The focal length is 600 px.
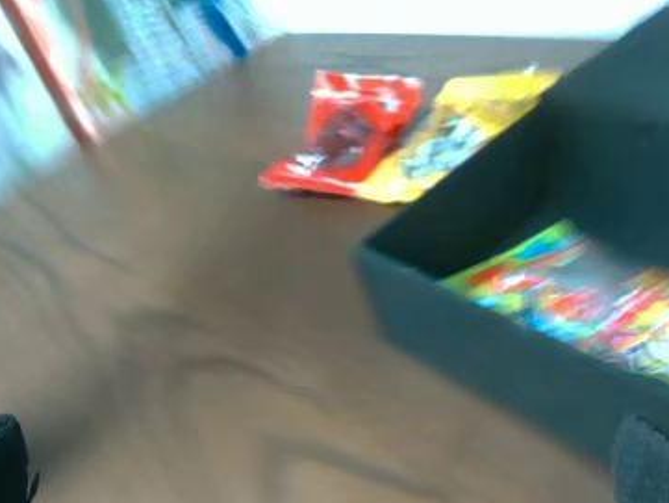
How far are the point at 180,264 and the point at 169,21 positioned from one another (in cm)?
60.3

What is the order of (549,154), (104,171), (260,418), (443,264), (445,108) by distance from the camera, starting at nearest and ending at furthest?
(260,418), (443,264), (549,154), (445,108), (104,171)

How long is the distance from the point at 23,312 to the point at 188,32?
2.031 ft

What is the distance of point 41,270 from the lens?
1.985 feet

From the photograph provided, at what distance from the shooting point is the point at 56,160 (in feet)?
2.887

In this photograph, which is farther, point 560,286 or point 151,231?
point 151,231

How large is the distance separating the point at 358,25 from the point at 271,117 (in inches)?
11.86

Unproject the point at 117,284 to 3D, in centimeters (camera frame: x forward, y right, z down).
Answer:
(54.0, -19.7, 3.0)

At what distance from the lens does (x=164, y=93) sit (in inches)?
39.26

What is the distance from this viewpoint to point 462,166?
0.375 m

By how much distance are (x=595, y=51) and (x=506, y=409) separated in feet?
1.572

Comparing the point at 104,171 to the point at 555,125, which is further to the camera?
the point at 104,171

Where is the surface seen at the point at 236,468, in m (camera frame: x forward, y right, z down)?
(0.338, -0.055, 0.122)

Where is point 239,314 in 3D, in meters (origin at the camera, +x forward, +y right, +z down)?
(0.452, -0.071, 0.047)

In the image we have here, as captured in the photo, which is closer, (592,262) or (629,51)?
(592,262)

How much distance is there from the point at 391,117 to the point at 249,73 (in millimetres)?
439

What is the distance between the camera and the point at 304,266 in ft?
1.566

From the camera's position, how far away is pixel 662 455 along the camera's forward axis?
0.084 metres

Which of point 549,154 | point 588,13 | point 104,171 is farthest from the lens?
point 104,171

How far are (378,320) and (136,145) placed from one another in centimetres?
58.2

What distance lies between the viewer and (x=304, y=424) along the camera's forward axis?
0.351 meters

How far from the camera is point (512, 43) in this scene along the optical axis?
72.7 cm

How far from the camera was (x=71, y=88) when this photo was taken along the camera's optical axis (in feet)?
2.996
